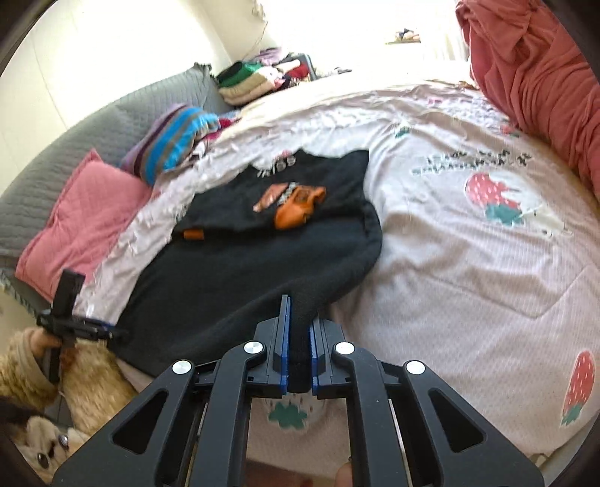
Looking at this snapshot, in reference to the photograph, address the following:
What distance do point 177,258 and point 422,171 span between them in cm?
43.7

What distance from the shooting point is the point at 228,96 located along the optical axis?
1660 mm

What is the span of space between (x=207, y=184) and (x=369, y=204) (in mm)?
464

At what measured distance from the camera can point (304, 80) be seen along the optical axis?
1886 mm

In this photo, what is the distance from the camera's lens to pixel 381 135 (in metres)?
0.442

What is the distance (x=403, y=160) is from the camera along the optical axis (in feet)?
1.158

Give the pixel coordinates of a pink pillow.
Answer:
[83,221]

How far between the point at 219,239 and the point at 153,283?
5.74 inches

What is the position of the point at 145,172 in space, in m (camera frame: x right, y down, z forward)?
(-0.676, -0.326, 0.822)

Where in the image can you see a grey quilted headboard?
[94, 124]

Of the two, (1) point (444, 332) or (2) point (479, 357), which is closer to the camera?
(2) point (479, 357)

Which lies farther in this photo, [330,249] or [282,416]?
[330,249]

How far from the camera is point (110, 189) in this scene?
0.715 m

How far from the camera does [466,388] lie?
11.2 centimetres

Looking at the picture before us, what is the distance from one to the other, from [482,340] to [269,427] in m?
0.194

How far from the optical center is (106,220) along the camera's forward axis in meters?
0.674

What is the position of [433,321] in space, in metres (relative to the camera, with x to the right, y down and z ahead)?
(0.115, 0.064, 0.164)

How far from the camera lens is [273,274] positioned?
0.270m

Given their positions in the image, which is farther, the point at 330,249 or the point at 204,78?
the point at 204,78
